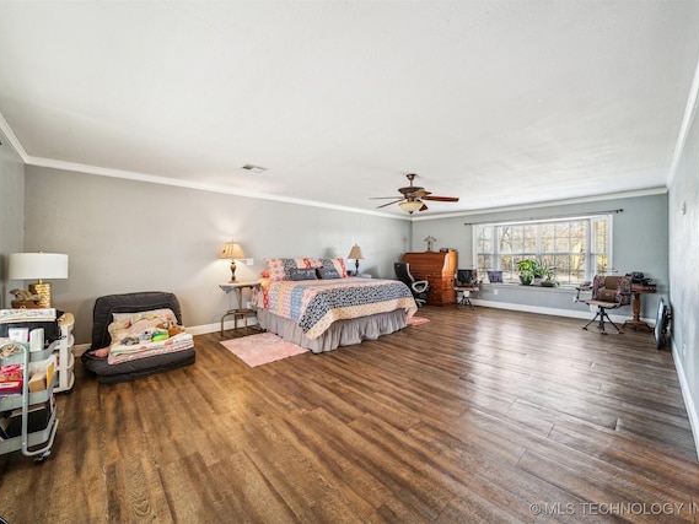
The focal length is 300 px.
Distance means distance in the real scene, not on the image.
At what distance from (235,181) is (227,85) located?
2710mm

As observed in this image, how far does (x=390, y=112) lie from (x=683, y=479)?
3023 mm

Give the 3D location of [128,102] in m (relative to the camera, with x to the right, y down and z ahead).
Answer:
(-1.66, -1.21, 2.31)

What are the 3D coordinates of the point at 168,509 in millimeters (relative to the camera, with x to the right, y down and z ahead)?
(-912, 1262, 1546)

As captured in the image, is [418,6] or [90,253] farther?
[90,253]

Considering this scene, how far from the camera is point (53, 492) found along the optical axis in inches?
66.0

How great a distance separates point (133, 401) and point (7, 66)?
256 cm

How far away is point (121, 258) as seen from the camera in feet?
13.7

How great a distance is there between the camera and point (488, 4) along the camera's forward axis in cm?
133

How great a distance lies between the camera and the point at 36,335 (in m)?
2.01

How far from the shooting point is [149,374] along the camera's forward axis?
3.25 metres

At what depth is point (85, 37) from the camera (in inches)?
64.7

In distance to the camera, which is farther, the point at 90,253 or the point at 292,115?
the point at 90,253

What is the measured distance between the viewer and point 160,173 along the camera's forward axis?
4270mm

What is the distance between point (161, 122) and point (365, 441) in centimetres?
306

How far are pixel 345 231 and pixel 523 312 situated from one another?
440 cm

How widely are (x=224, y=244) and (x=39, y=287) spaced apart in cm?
230

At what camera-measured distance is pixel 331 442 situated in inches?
80.5

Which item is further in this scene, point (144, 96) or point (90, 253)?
point (90, 253)

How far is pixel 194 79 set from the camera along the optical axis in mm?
2002

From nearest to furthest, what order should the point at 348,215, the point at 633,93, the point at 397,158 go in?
1. the point at 633,93
2. the point at 397,158
3. the point at 348,215

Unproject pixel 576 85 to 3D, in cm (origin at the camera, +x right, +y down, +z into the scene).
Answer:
(155, -120, 195)

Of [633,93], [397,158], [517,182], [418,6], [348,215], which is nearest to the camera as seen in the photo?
[418,6]
